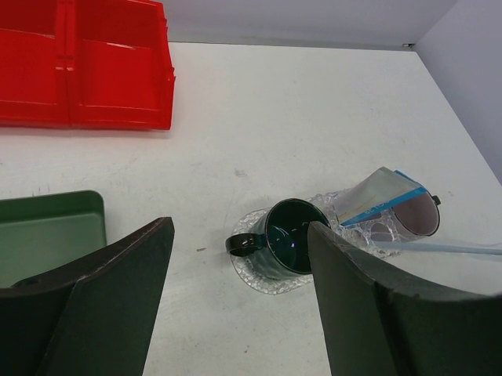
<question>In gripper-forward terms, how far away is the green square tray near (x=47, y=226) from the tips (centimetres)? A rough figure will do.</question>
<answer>10 cm</answer>
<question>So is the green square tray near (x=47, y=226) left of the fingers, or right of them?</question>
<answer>left</answer>
